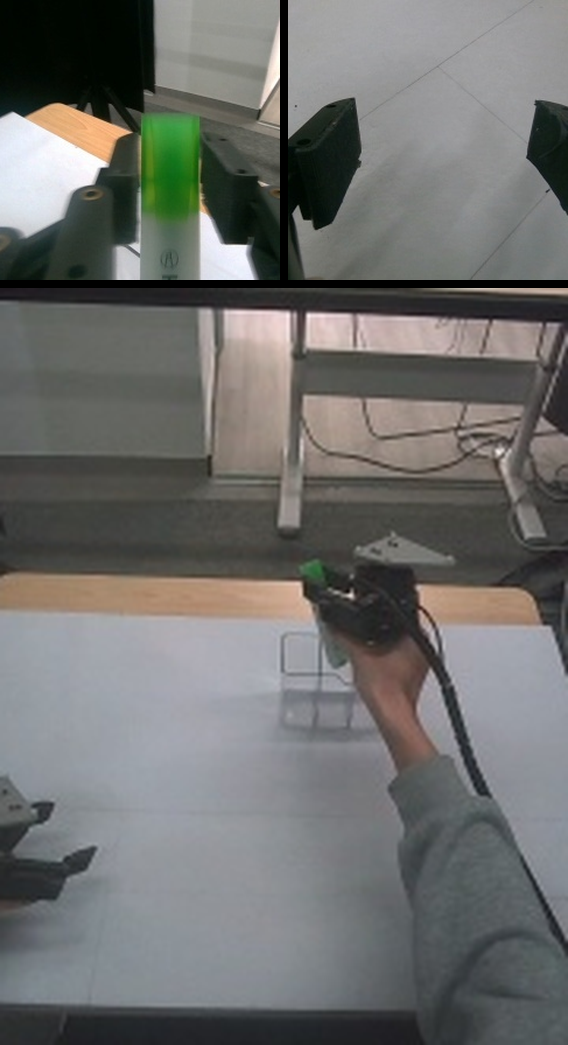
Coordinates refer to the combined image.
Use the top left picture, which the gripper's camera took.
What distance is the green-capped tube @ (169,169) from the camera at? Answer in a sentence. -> The green-capped tube @ (169,169) has a depth from the camera of 8.3 cm.
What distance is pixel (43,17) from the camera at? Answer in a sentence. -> Pixel (43,17) has a depth from the camera of 87.6 cm.
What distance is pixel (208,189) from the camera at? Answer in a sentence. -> Pixel (208,189) has a depth from the camera of 8.5 cm.
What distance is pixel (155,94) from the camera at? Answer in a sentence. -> Pixel (155,94) has a depth from the camera of 153.5 cm.
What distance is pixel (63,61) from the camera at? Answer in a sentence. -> Pixel (63,61) has a depth from the camera of 100.2 cm.
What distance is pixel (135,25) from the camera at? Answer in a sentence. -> Pixel (135,25) has a depth from the camera of 96.5 cm.
